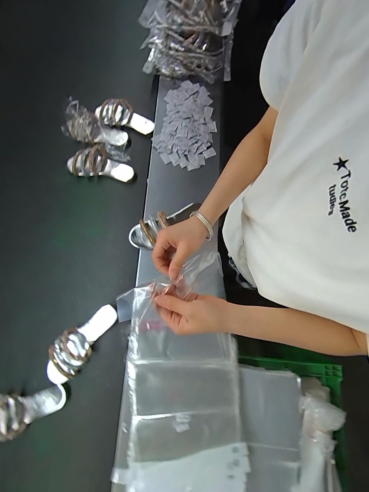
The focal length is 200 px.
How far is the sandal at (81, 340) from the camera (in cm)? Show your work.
Endpoints: (108, 304), (48, 379)
Actual span ≈ 27.1 cm
Span in the image = √((108 − 48)² + (379 − 304)²) = 96 px
Depth = focal length × actual span ÷ span in the image = 200 × 27.1 ÷ 96 = 56.5 cm
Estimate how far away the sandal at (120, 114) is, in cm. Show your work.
Endpoints: (95, 108), (154, 123)
Actual span ≈ 22.5 cm
Span in the image = √((154 − 95)² + (123 − 108)²) = 61 px
Depth = focal length × actual span ÷ span in the image = 200 × 22.5 ÷ 61 = 73.8 cm
